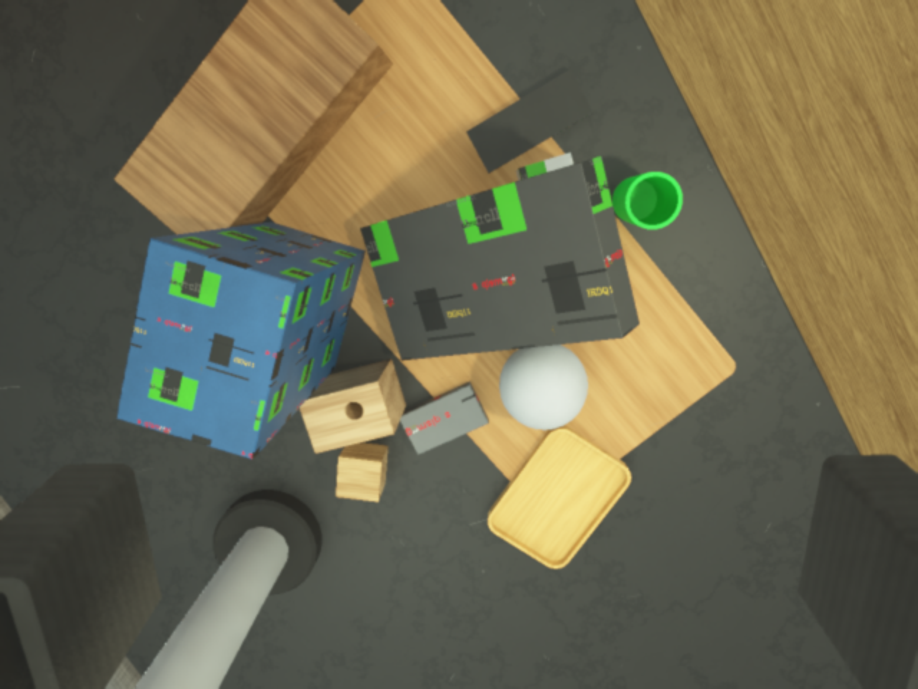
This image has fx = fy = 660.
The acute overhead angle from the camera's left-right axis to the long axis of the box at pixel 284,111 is 47 deg.
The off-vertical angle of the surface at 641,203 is 90 deg.
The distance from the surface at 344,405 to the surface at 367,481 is 3 inches.
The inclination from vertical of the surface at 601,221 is 36 deg.
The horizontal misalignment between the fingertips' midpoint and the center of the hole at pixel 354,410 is 6 inches.
